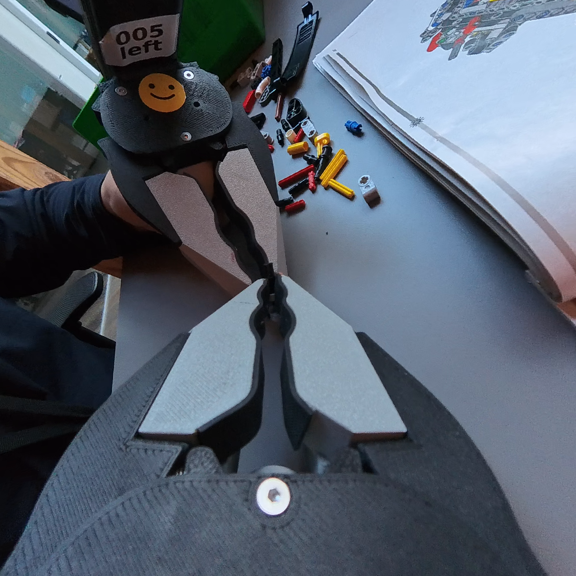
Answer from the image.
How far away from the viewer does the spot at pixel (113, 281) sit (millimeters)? 2246 mm
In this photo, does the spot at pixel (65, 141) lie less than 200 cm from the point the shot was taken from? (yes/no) No
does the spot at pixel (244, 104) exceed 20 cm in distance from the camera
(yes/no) Yes
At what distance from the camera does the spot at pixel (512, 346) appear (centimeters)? 10.7 cm
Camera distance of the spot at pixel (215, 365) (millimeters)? 79 mm
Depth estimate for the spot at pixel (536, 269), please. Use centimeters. 10.1 cm
